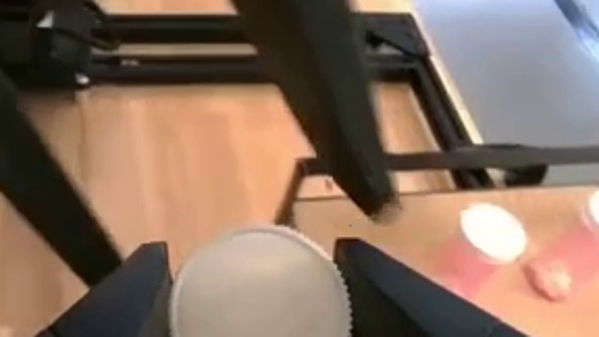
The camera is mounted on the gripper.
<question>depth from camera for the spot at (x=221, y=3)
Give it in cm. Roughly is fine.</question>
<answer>67 centimeters</answer>
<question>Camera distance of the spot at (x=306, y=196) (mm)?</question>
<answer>380 millimeters</answer>
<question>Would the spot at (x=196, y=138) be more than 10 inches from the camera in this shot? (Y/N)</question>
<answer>Y</answer>
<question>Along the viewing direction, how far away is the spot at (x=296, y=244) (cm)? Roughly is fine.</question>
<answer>10 centimeters</answer>
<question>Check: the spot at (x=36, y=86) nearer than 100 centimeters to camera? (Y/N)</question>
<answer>Y</answer>
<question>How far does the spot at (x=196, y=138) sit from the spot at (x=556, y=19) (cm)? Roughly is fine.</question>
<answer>202 centimeters</answer>
